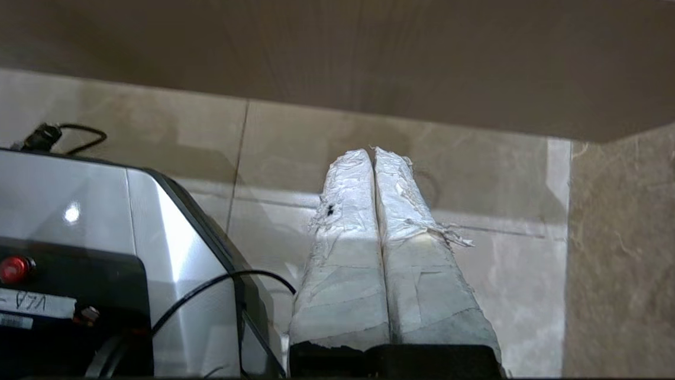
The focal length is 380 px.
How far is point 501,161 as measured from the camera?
2.111ft

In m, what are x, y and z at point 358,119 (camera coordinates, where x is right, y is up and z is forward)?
(0.036, 0.122, 0.662)

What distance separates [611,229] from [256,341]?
0.52 meters

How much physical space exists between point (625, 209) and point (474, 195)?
0.20m

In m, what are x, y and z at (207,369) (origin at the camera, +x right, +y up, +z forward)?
(-0.133, -0.183, 0.390)

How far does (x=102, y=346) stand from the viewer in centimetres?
39.9

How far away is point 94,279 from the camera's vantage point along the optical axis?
39.7 centimetres

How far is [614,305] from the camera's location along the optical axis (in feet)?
1.74

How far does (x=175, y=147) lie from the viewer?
0.66 metres

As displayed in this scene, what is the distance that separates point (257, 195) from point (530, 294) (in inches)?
19.26

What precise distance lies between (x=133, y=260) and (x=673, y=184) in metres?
0.62

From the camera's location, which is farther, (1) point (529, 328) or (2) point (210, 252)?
(1) point (529, 328)

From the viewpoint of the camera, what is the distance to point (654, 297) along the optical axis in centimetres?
46.5

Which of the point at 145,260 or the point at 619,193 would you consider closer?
the point at 145,260

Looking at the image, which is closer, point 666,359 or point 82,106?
point 666,359

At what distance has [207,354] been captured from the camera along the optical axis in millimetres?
391

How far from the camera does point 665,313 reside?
0.45 metres

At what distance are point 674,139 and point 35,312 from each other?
2.465 ft

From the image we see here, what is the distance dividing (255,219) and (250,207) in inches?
0.91

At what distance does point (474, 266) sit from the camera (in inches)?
24.88

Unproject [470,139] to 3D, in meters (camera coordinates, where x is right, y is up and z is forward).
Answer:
(0.228, 0.087, 0.651)
